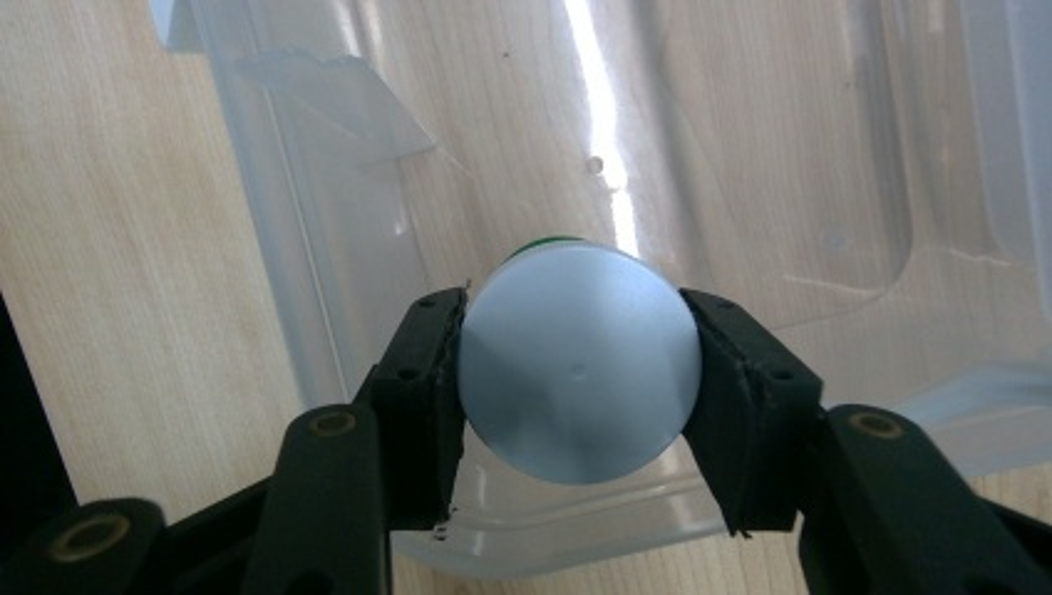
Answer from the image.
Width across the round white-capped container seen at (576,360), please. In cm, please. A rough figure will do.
It measures about 4 cm.
